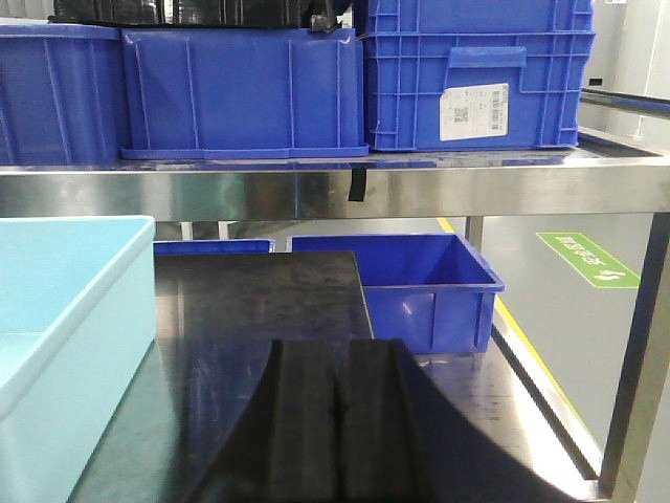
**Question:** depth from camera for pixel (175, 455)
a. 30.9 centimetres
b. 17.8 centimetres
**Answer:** a

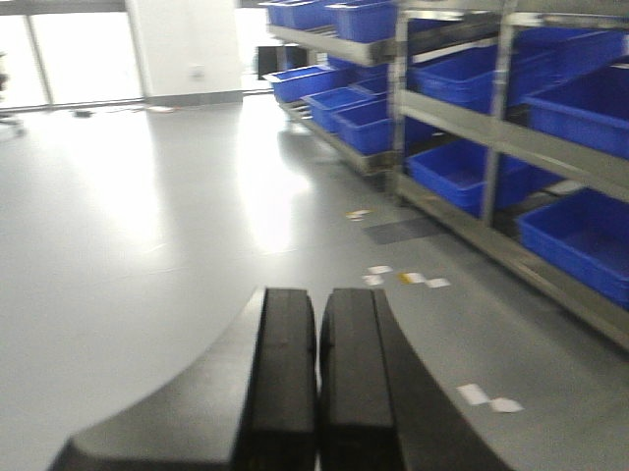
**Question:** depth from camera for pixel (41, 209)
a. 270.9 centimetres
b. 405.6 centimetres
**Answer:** a

